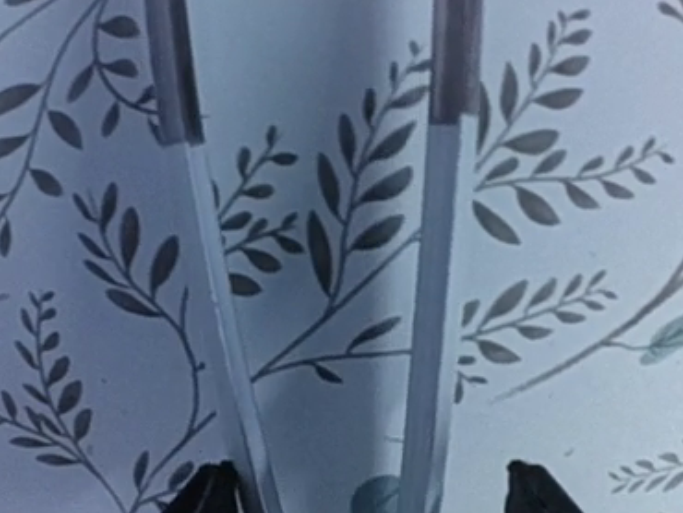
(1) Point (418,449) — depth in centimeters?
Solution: around 12.2 centimetres
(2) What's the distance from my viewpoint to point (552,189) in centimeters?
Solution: around 11.8 centimetres
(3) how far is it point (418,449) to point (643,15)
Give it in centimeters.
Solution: around 10.1 centimetres
